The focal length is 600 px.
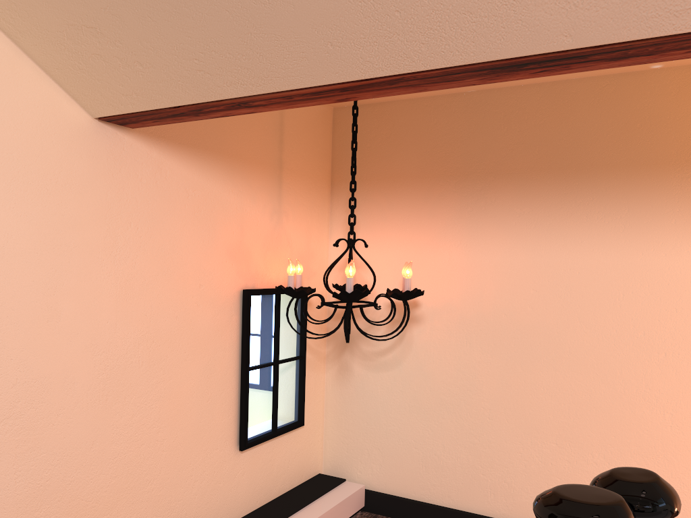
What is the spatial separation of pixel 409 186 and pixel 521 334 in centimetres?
82

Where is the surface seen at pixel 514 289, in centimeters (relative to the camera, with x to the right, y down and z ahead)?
(70, 3, 247)

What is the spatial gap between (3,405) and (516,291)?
1.86 metres

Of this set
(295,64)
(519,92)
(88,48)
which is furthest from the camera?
(519,92)

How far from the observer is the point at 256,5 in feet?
3.96

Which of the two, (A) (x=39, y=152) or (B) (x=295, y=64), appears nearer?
(B) (x=295, y=64)

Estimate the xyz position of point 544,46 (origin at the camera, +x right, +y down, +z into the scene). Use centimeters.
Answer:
(37, -44, 111)

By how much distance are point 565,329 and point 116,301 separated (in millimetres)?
1673

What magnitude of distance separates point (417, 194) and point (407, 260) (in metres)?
0.30

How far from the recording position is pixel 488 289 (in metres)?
2.52

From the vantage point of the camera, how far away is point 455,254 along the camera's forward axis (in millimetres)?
2591

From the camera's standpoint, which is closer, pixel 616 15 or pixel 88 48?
pixel 616 15

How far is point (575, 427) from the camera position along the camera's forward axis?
2.38 metres

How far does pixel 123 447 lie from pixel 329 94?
1.25m

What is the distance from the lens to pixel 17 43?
1505 mm

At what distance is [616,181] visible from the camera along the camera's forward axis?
2285 mm

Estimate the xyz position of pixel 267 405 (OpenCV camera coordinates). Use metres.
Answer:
(-0.33, 0.51, 2.51)

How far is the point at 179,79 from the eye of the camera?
4.80ft

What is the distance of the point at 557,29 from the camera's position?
1071 mm

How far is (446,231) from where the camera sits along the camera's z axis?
2.61 meters

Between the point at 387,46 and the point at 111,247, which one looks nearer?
the point at 387,46

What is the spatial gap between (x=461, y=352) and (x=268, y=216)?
101 cm

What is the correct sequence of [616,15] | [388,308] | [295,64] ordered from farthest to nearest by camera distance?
[388,308] > [295,64] > [616,15]
